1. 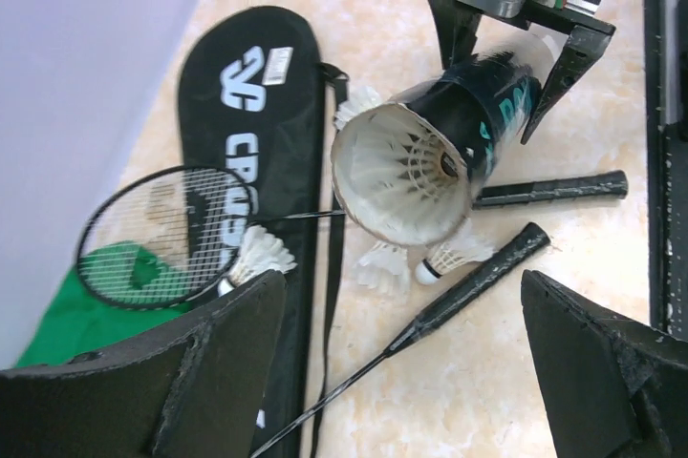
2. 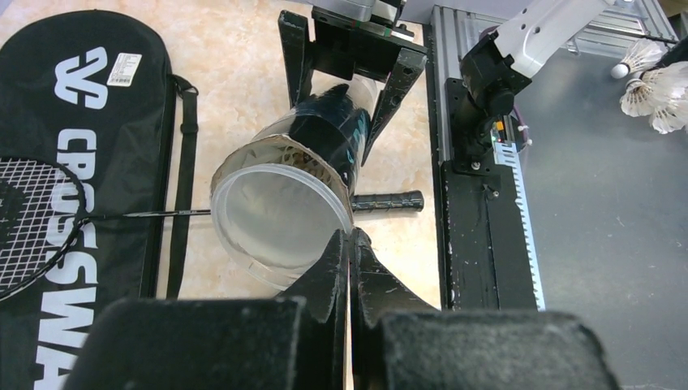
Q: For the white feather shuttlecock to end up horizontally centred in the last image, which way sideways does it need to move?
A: left
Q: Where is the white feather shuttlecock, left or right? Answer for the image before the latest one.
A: right
